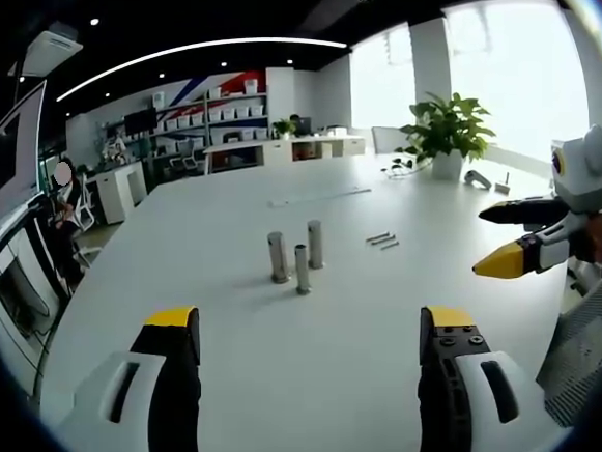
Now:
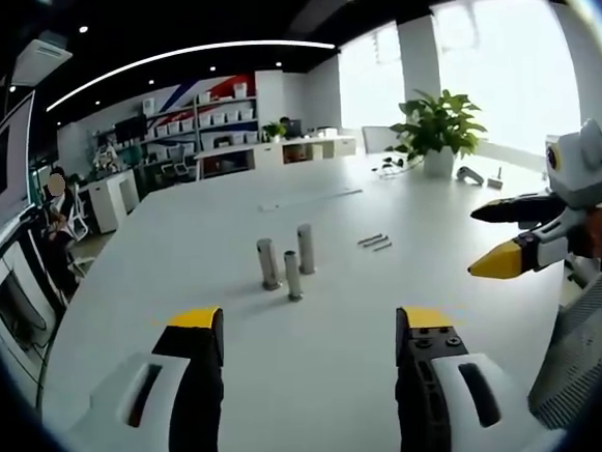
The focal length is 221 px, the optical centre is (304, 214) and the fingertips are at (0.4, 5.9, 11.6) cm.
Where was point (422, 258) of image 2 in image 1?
[428, 257]
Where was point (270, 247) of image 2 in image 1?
[281, 240]
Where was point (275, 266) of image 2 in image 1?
[284, 260]
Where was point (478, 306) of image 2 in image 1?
[482, 307]
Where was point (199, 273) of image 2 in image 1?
[207, 265]
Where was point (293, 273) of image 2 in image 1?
[303, 267]
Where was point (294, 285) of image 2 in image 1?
[303, 279]
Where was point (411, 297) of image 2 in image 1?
[419, 295]
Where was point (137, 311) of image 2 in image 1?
[142, 302]
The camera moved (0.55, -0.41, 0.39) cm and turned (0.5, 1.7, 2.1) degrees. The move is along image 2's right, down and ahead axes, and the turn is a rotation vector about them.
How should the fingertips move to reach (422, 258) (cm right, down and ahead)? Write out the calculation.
Same point in image 1: (428, 257)
Lens distortion: too large to triangulate
Estimated depth ≈ 29.8 cm
Right of the camera ≈ 18.0 cm
Down from the camera ≈ 6.7 cm
From the fingertips = (right, down, depth) − fingertips = (18.0, 6.7, 29.8) − (0.4, 5.9, 11.6) = (17.6, 0.8, 18.2) cm
Would closing now pinch that exact spot? no
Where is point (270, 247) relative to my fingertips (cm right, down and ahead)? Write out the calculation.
Same point in image 1: (281, 240)
Lens distortion: small
Without the rotation = (281, 240) rotated by (-0.5, -1.7, -2.1) degrees = (275, 243)
Parallax in x = 275 − 270 = 5 px, too small to triangulate
Estimated depth ≈ 25.2 cm
Right of the camera = (x − centre x) × depth / focal length = (270 − 304) × 25.2 / 221 = -3.9 cm
Down from the camera = (y − centre y) × depth / focal length = (247 − 214) × 25.2 / 221 = 3.8 cm
From the fingertips = (right, down, depth) − fingertips = (-3.9, 3.8, 25.2) − (0.4, 5.9, 11.6) = (-4.3, -2.1, 13.6) cm
Would closing now pinch that exact spot? no
